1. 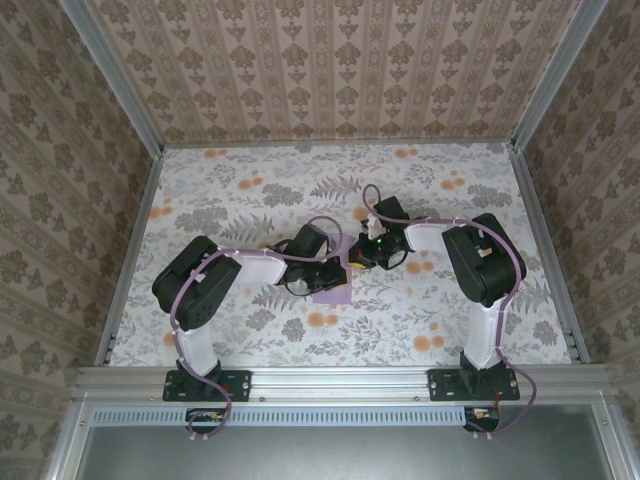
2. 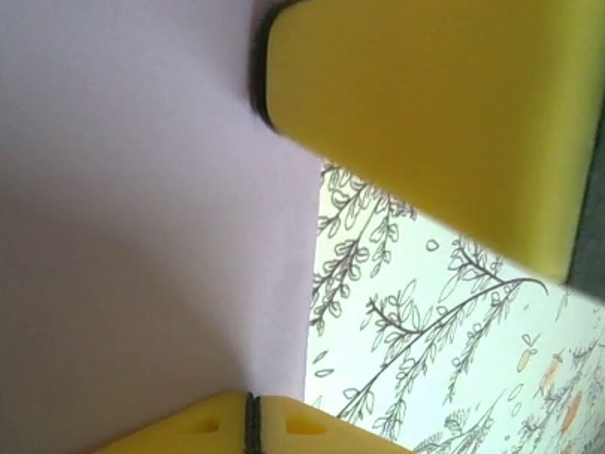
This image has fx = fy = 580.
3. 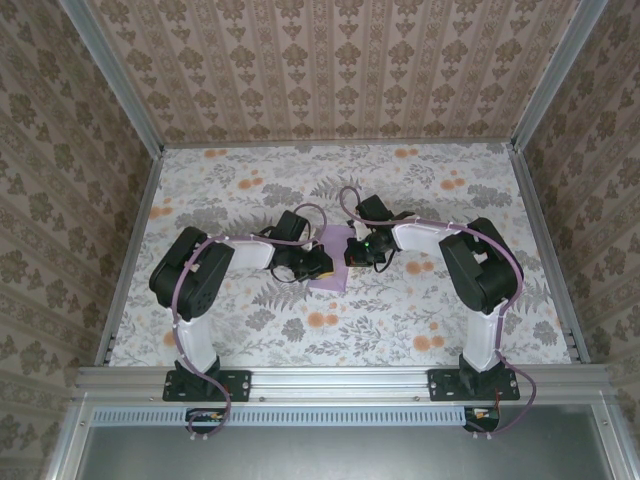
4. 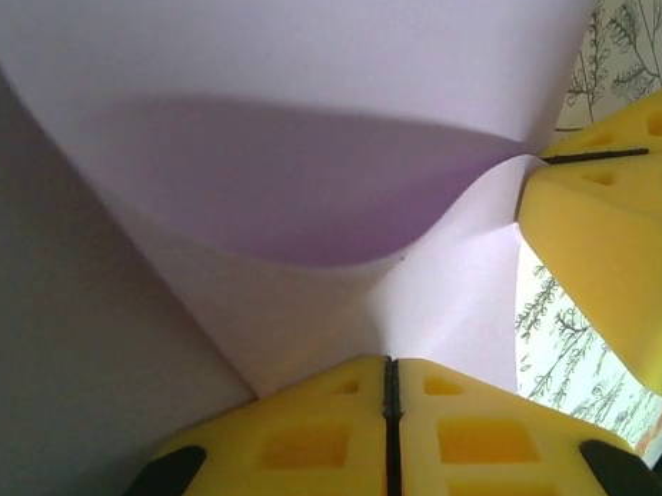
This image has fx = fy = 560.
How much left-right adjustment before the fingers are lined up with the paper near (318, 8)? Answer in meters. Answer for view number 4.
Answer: left by 0.009
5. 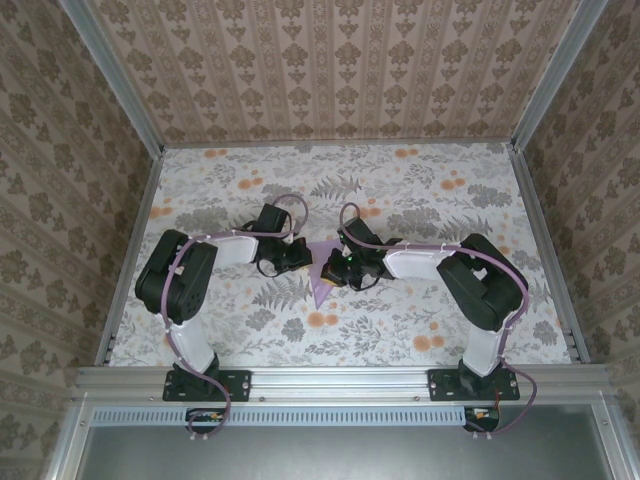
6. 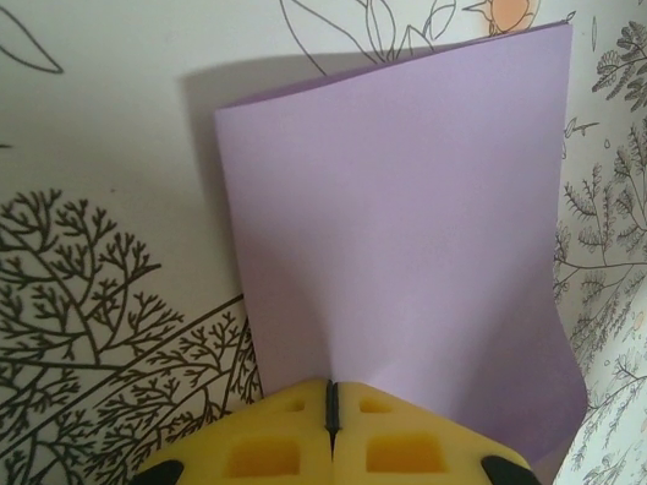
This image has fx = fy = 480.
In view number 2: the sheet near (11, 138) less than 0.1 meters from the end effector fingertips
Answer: Yes
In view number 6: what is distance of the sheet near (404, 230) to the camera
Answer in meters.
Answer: 0.097
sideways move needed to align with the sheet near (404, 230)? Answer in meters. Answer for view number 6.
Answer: right by 0.015
